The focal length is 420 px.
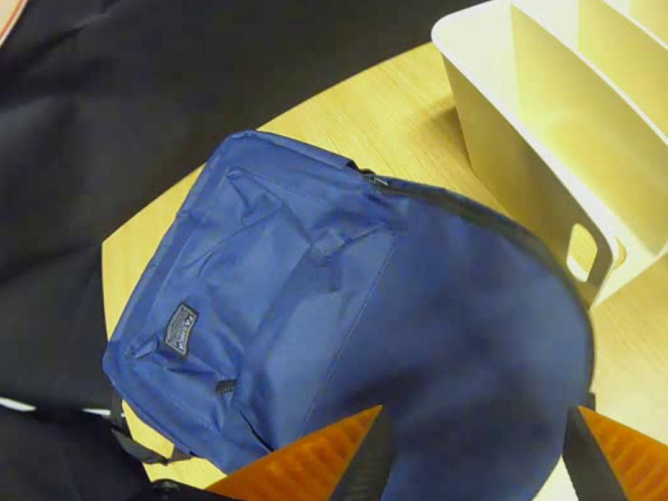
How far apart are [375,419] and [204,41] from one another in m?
0.467

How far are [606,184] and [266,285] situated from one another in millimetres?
341

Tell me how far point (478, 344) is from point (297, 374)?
0.152 m

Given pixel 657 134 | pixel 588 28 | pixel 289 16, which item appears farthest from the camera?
pixel 289 16

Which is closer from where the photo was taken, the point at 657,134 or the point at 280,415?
the point at 657,134

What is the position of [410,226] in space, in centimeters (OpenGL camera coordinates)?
(6.6, 2.3, -35.1)

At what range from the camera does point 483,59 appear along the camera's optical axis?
331 millimetres

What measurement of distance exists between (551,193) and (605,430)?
22.1 centimetres

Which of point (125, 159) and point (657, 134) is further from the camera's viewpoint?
point (125, 159)

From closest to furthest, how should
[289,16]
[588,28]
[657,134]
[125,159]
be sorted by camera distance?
[657,134], [588,28], [289,16], [125,159]

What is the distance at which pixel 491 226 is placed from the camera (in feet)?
0.978

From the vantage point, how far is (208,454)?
321 millimetres

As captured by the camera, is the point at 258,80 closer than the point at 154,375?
No

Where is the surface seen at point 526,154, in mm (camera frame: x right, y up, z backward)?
(137, 82, -270)

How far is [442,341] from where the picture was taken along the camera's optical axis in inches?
11.30

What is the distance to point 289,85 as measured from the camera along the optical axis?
1.770ft

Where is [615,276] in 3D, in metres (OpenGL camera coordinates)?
(0.261, -0.029, -0.318)

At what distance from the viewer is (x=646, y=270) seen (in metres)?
0.311

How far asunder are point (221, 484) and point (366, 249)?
286 mm

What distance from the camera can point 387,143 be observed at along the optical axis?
0.511 m

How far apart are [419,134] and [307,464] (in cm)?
47.2

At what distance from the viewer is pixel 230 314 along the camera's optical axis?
0.370 meters

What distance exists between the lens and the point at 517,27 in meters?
0.300
